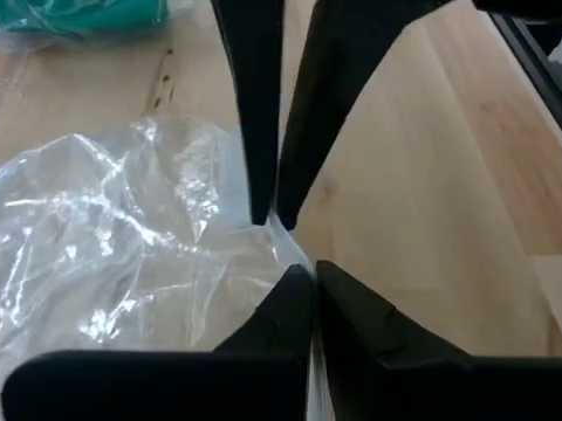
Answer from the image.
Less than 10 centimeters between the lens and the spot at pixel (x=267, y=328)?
Yes
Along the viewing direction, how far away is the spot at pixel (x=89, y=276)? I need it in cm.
15.2 centimeters
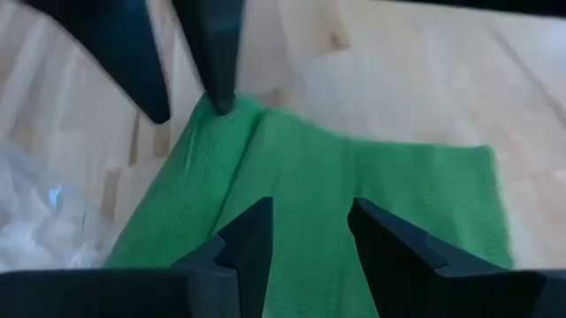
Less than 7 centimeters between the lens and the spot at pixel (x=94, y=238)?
No
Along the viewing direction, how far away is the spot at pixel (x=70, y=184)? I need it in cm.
18.0 centimeters
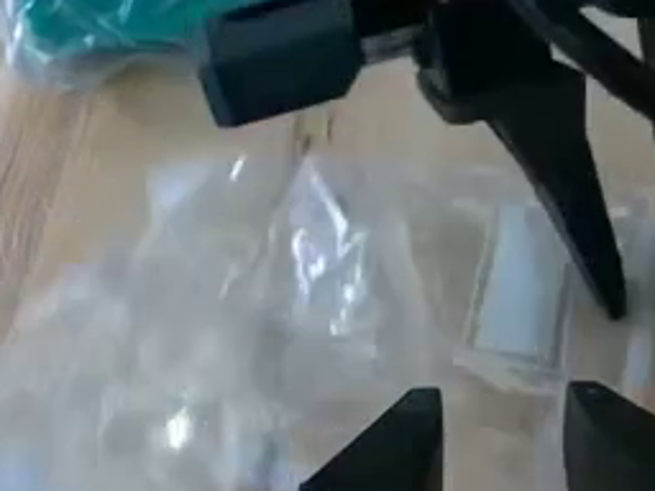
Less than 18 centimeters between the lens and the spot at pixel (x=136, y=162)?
No
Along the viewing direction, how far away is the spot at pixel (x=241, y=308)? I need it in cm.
24.4 centimeters
